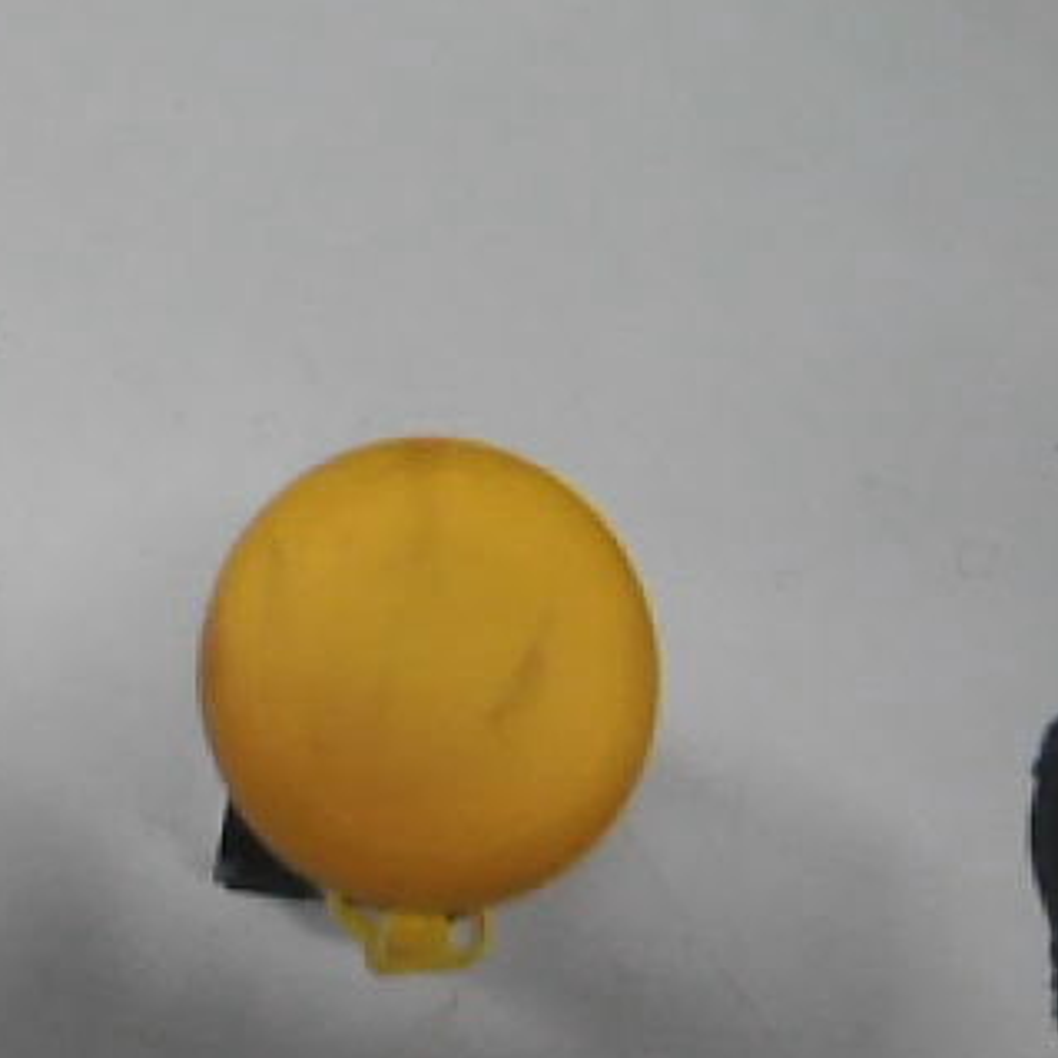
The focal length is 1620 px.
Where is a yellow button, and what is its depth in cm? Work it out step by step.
Position in the image: (429, 674)
Opposite edges: (410, 911), (449, 439)
Span in the image = √((449 - 410)² + (911 - 439)²) = 474 px
True span ≈ 3.9 cm
Distance from the camera = focal length × true span / span in the image = 1620 × 3.9 / 474 = 13.3 cm
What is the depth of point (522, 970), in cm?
19.7
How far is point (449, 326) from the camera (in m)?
0.22
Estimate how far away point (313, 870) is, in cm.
12.9
